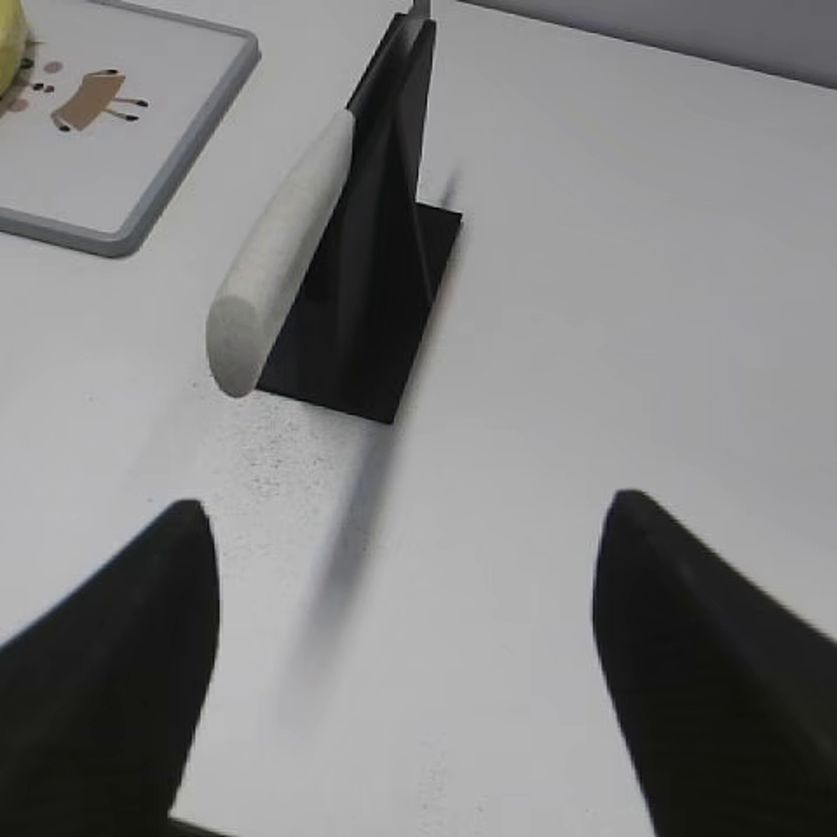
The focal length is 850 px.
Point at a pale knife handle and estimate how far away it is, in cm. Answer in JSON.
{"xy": [250, 309], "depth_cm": 24.9}
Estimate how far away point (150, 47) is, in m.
0.56
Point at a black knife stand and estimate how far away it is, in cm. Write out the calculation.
Pixel: (342, 356)
Opposite edges: (326, 406), (428, 95)
Span in the image = sqrt((428 - 326)^2 + (406 - 95)^2) = 327 px
True span ≈ 16.7 cm
Distance = focal length * true span / span in the image = 850 * 16.7 / 327 = 43.4 cm
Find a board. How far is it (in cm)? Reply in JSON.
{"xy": [82, 152], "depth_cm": 49.5}
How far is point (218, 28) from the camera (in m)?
0.58
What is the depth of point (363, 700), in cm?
33.3
